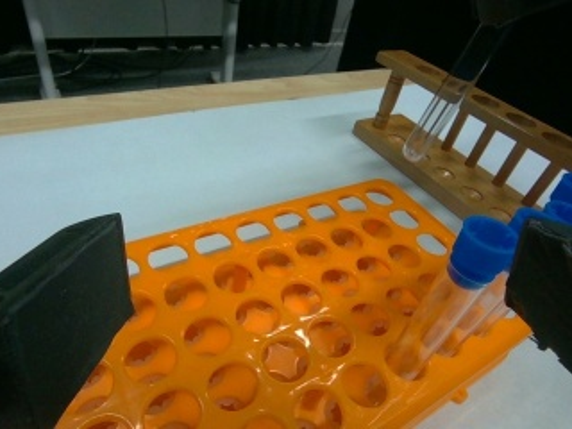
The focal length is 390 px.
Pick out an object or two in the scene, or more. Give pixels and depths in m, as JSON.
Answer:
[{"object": "orange rack", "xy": [277, 302], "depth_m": 0.169}]

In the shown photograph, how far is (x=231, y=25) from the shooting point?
5.434 feet

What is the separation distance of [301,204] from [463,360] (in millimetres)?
112

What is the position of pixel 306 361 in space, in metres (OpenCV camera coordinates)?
(0.008, 0.058, 0.152)

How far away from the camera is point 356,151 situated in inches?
15.02

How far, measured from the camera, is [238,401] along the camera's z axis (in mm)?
140

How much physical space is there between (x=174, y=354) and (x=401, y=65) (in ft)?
0.988

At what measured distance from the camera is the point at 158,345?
0.148 metres

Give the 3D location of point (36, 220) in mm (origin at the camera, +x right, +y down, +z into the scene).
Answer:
(-159, 4, 244)

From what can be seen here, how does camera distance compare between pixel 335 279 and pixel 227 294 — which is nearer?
pixel 227 294

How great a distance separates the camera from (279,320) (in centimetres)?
16.3

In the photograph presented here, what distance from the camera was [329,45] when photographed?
104.28 inches

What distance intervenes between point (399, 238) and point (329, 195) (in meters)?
0.048

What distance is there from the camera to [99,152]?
310 millimetres

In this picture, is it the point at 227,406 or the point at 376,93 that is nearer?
the point at 227,406

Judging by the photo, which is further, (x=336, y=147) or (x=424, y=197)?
(x=336, y=147)

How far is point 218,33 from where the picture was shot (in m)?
1.723

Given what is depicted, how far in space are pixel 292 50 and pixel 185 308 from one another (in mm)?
2516
